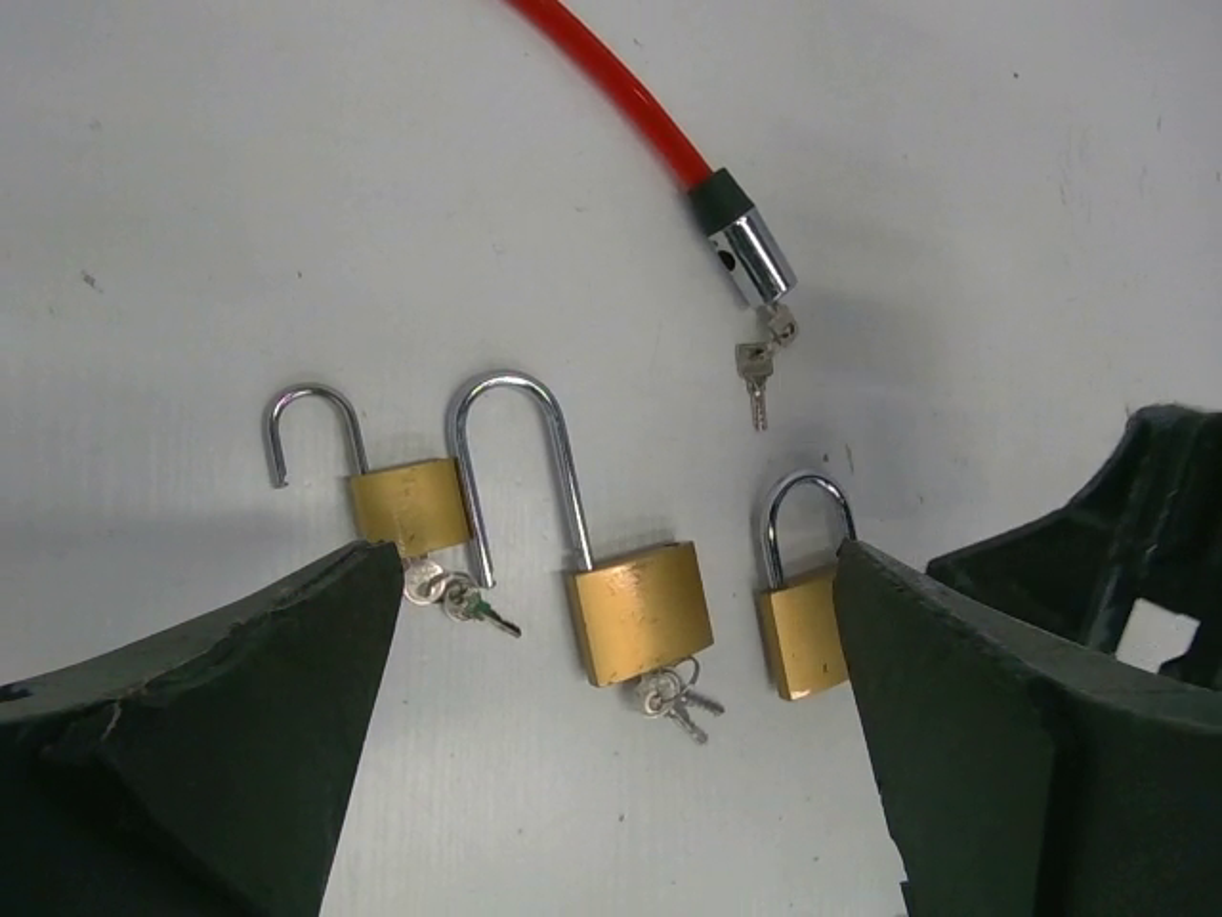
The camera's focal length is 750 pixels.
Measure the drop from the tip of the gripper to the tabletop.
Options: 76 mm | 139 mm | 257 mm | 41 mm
139 mm

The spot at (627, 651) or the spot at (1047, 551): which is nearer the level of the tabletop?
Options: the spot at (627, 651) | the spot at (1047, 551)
the spot at (627, 651)

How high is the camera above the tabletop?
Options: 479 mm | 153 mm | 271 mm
271 mm

